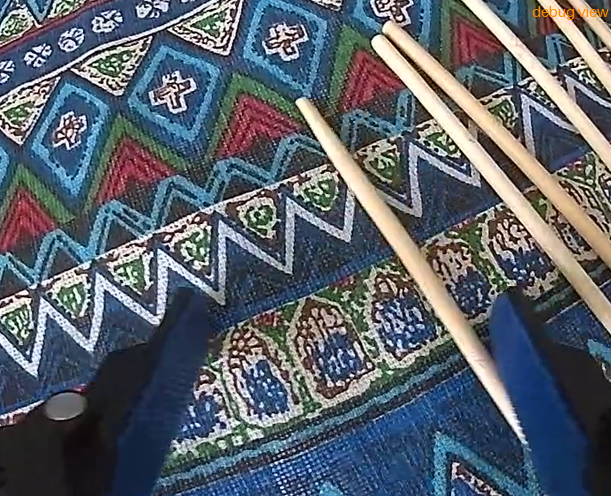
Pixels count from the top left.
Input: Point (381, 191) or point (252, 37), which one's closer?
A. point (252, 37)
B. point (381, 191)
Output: B. point (381, 191)
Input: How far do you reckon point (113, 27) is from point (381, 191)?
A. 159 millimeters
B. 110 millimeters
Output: B. 110 millimeters
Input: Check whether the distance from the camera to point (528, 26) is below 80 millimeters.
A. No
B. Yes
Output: A. No
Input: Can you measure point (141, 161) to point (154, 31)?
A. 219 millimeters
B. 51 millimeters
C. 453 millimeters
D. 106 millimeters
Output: B. 51 millimeters
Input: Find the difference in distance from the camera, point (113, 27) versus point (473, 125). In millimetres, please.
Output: 24 millimeters.
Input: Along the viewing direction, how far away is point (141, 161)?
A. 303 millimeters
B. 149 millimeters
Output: B. 149 millimeters
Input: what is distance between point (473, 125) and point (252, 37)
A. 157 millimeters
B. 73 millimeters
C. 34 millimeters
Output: B. 73 millimeters
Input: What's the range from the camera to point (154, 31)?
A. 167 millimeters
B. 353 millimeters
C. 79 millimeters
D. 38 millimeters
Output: A. 167 millimeters
